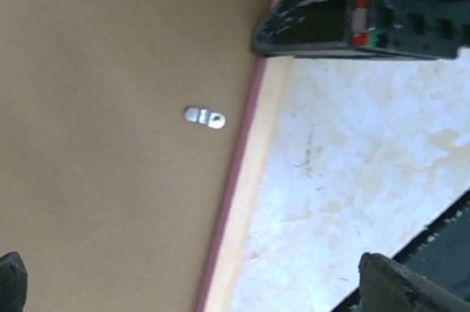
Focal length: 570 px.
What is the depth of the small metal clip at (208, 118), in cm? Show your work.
Real size ≈ 2.4 cm
Edges: (184, 111), (225, 123)
Size in the image = √((225 − 184)² + (123 − 111)²) = 43 px
Depth = focal length × real size / size in the image = 570 × 2.4 / 43 = 31.8 cm
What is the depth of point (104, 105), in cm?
29.3
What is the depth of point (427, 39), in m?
0.24
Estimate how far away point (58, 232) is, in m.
0.29
